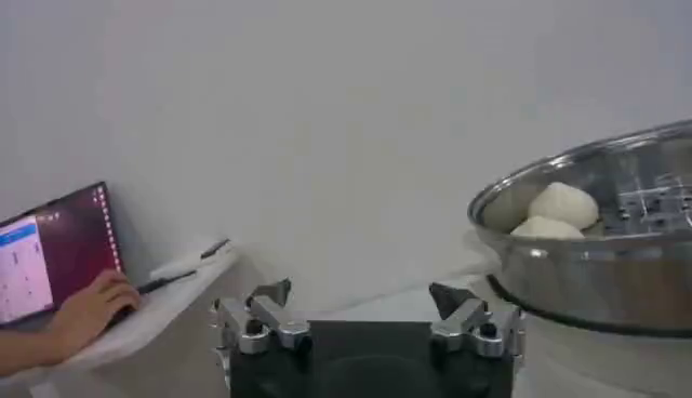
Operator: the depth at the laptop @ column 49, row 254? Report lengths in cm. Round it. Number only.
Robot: 81
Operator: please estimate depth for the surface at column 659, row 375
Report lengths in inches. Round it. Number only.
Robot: 10
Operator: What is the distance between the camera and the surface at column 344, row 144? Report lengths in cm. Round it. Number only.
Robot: 71
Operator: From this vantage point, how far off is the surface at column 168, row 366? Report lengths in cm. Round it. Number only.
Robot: 89
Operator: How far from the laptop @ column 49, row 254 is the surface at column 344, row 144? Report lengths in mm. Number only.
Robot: 727
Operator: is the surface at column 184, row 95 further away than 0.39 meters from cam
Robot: Yes.
